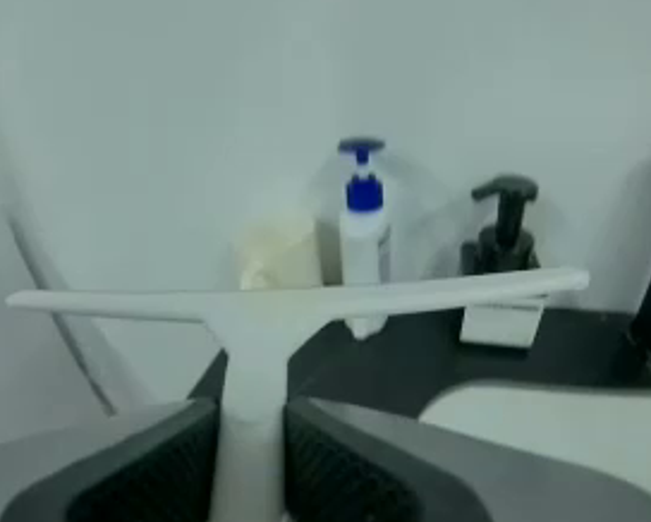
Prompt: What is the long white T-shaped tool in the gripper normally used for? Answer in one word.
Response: Cleaning

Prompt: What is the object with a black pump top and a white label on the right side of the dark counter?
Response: A pump dispenser bottle

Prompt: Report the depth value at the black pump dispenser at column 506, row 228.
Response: 28.9 cm

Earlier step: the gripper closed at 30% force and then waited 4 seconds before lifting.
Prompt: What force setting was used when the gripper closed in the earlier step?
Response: 30% force

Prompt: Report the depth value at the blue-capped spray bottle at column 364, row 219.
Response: 29.8 cm

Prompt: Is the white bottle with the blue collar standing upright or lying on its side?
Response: It is standing upright.

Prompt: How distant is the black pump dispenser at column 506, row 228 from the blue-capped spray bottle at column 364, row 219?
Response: 11.6 cm

